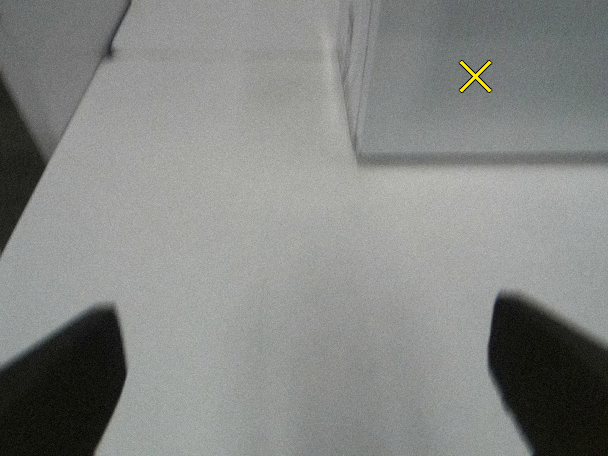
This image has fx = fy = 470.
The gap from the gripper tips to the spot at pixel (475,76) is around 0.404 meters.
